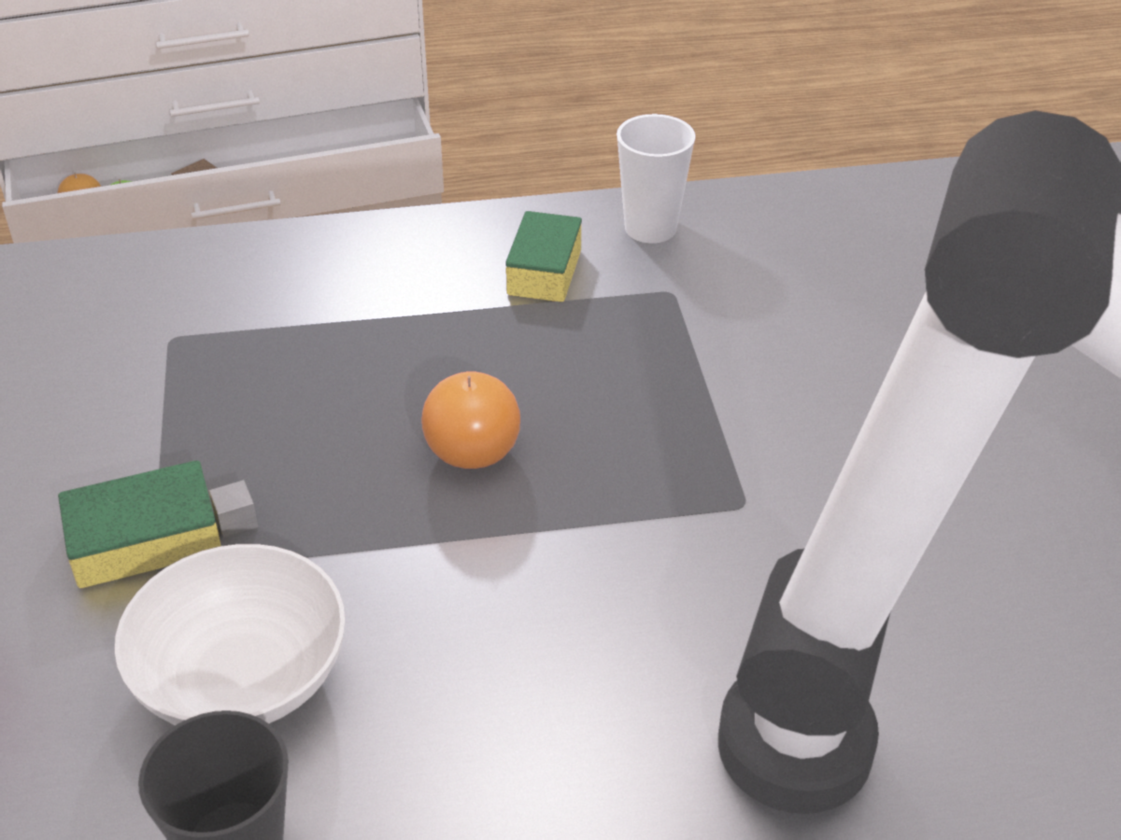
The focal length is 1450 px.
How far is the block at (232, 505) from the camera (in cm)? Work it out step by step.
Real size ≈ 3.8 cm
Edge pixels: (227, 486), (240, 532)
Size in the image = sqrt((240 - 227)^2 + (532 - 486)^2) = 48 px
Depth = focal length * real size / size in the image = 1450 * 3.8 / 48 = 114.8 cm
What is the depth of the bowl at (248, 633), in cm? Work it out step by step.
Real size ≈ 15.6 cm
Edge pixels: (115, 636), (342, 631)
Size in the image = sqrt((342 - 115)^2 + (636 - 631)^2) = 227 px
Depth = focal length * real size / size in the image = 1450 * 15.6 / 227 = 99.6 cm
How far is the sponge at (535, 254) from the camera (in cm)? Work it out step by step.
Real size ≈ 6.3 cm
Edge pixels: (509, 251), (576, 260)
Size in the image = sqrt((576 - 509)^2 + (260 - 251)^2) = 68 px
Depth = focal length * real size / size in the image = 1450 * 6.3 / 68 = 134.3 cm
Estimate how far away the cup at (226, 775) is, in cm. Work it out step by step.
Real size ≈ 8.9 cm
Edge pixels: (139, 775), (287, 775)
Size in the image = 287 - 139 = 148 px
Depth = focal length * real size / size in the image = 1450 * 8.9 / 148 = 87.2 cm
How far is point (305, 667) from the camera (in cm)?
103.8
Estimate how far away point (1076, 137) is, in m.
0.669
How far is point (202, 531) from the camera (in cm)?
110.3
